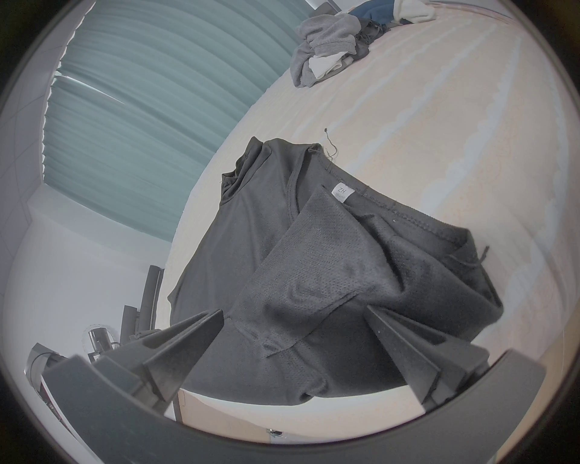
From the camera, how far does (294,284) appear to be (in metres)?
0.112

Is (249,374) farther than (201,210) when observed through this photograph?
No

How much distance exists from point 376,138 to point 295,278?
0.152 meters

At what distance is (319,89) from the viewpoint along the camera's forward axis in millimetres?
262

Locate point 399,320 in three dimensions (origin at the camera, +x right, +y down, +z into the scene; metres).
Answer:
(0.055, 0.045, 0.063)

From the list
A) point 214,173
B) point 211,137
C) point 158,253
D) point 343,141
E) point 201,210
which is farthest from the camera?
point 158,253

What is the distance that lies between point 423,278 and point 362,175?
9.7cm

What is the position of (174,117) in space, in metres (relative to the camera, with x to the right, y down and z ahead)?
(-1.077, -1.065, 1.036)

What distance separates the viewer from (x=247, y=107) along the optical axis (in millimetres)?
1183

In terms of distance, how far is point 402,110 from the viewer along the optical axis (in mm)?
115

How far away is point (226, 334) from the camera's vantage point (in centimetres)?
16.7

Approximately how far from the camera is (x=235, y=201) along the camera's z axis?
299 millimetres

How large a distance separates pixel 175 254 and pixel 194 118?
1.276 meters

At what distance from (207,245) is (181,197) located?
184.0 centimetres

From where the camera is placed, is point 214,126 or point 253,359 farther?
point 214,126

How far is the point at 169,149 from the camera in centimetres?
123.2

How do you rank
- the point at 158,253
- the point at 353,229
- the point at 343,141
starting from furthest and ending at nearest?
the point at 158,253 > the point at 343,141 > the point at 353,229

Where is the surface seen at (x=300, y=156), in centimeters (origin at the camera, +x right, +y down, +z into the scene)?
(1.4, -9.6, 18.9)

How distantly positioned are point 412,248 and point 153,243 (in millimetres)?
2851

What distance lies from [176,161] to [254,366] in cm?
191.2

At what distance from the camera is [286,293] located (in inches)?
4.48

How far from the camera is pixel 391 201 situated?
10.2 centimetres

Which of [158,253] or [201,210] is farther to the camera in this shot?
[158,253]
